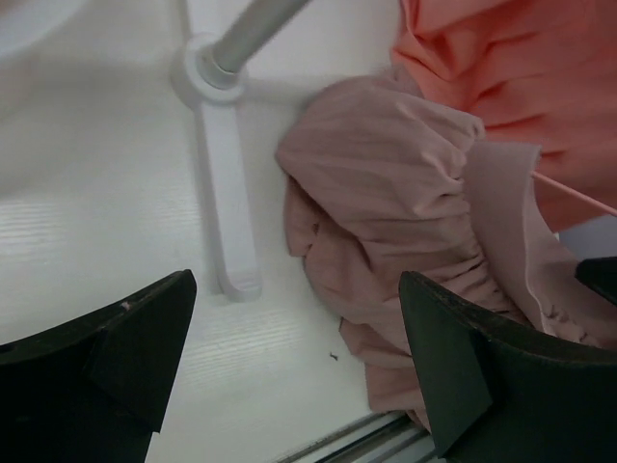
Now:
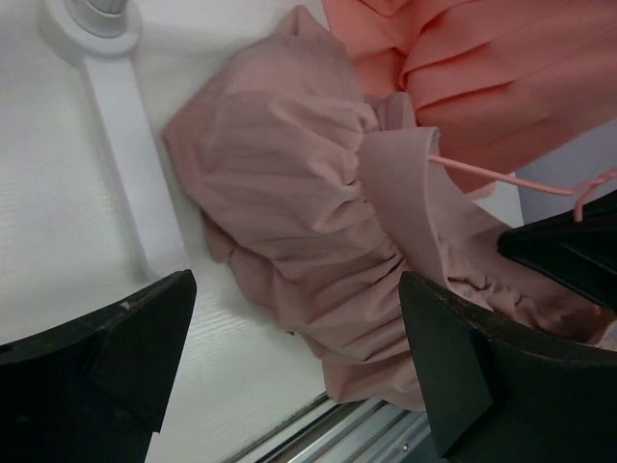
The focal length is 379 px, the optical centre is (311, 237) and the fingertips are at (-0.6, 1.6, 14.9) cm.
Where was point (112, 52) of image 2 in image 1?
[223, 100]
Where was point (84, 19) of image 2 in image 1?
[208, 75]
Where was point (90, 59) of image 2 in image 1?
[205, 104]
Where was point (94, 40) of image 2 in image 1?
[212, 90]
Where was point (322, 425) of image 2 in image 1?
[352, 452]
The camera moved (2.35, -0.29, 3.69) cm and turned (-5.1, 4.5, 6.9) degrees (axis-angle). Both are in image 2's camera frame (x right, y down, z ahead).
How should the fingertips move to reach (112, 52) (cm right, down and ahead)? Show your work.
Same point in image 1: (223, 100)
Lens distortion: small
With the camera's turn undone = (223, 100) rotated by (5.1, -4.5, -6.9) degrees = (168, 71)
Disparity in x = 168 - 112 = 56 px
Pixels from centre = 168 - 311 = -143 px
Depth = (focal length * move right - pixels from centre * move ahead) / disparity = (379 * 2.35 - (-143) * 3.69) / 56 = (890.65 - (-527.67)) / 56 = 1418.32 / 56 = 25.3 cm
Right of the camera ≈ -13.4 cm
Down from the camera ≈ -12.5 cm
From the fingertips = (right, down, depth) - fingertips = (-13.4, -12.5, 25.3) - (-0.6, 1.6, 14.9) = (-12.8, -14.1, 10.4) cm
Is that point where the fingertips would close? no
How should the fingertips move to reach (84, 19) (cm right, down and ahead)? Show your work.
Same point in image 1: (208, 75)
Lens distortion: small
With the camera's turn undone = (208, 75) rotated by (5.1, -4.5, -6.9) degrees = (148, 45)
Disparity in x = 148 - 84 = 64 px
Pixels from centre = 148 - 311 = -163 px
Depth = (focal length * move right - pixels from centre * move ahead) / disparity = (379 * 2.35 - (-163) * 3.69) / 64 = (890.65 - (-601.47)) / 64 = 1492.12 / 64 = 23.3 cm
Right of the camera ≈ -14.2 cm
Down from the camera ≈ -13.6 cm
From the fingertips = (right, down, depth) - fingertips = (-14.2, -13.6, 23.3) - (-0.6, 1.6, 14.9) = (-13.6, -15.2, 8.4) cm
Is that point where the fingertips would close? no
